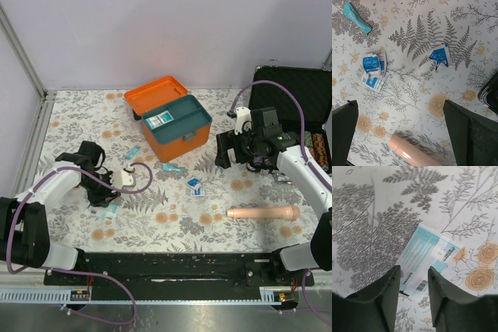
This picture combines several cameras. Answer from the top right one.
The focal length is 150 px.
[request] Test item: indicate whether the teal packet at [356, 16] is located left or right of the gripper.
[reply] Left, as far as I can tell.
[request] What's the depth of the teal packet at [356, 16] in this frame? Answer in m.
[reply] Somewhere near 0.29 metres.
